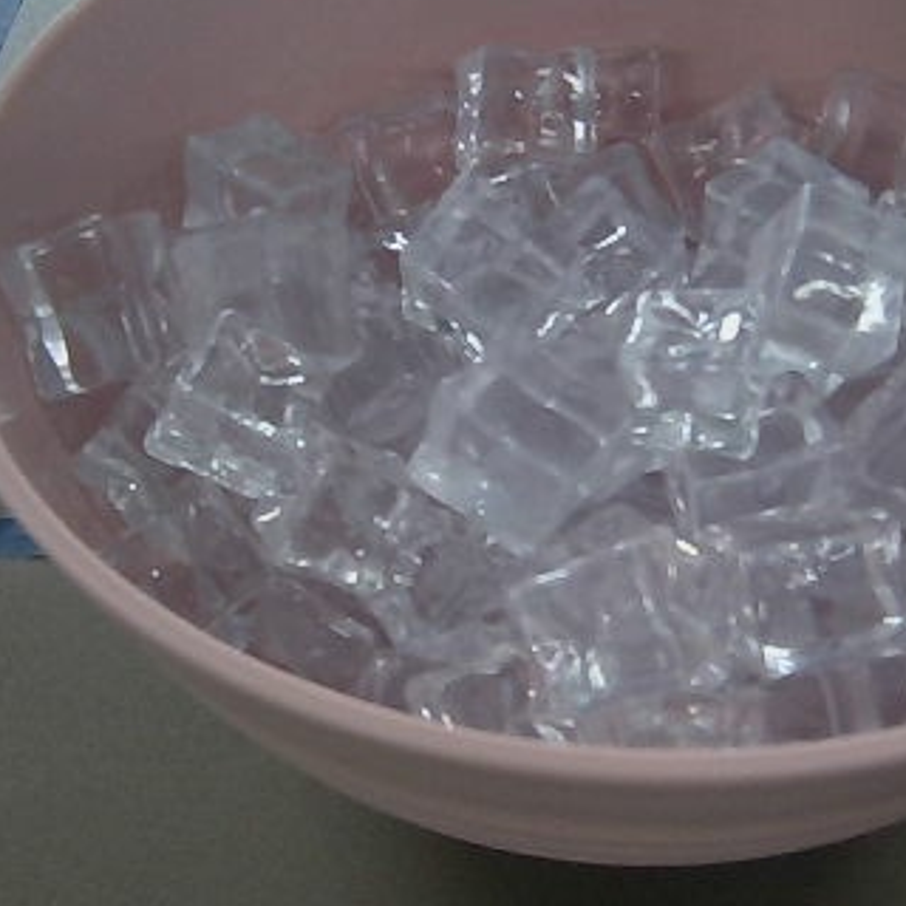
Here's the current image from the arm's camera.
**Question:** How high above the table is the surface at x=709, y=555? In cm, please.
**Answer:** 6.9

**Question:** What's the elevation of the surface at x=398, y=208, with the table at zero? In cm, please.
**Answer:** 5.3

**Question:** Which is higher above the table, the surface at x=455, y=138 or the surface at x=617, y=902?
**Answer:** surface at x=455, y=138

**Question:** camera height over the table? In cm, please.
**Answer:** 21.6

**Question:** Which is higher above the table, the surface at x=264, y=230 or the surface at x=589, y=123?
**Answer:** surface at x=264, y=230

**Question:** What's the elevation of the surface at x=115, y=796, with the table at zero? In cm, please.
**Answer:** 0.0

